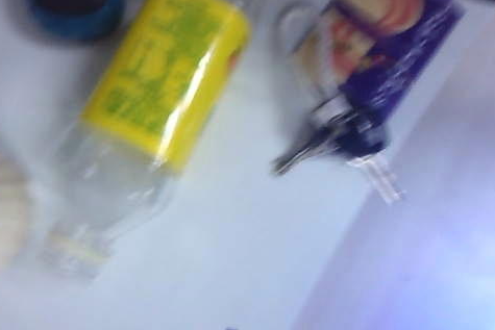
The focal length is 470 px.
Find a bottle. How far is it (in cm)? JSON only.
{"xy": [127, 148], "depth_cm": 21.6}
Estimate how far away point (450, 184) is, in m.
0.34
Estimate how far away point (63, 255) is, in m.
0.22
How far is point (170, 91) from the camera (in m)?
0.22
